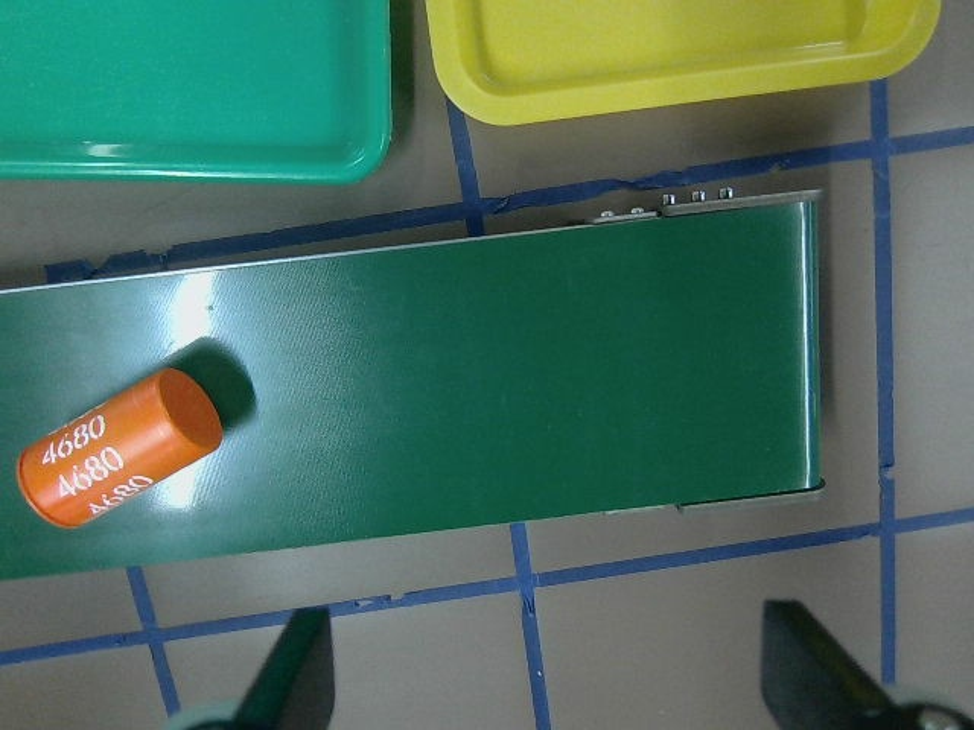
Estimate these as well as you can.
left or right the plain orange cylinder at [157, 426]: Left
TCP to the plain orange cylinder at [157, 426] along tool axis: 6.8 in
